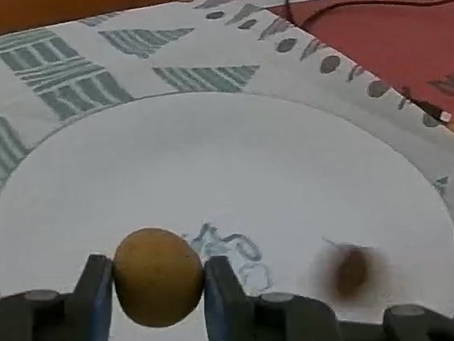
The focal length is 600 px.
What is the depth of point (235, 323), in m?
0.104
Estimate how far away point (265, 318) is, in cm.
10.3
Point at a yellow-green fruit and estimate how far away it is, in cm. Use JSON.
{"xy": [156, 268], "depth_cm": 14.2}
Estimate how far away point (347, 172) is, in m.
0.297
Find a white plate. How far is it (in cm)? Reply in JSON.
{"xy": [263, 181], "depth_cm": 30.8}
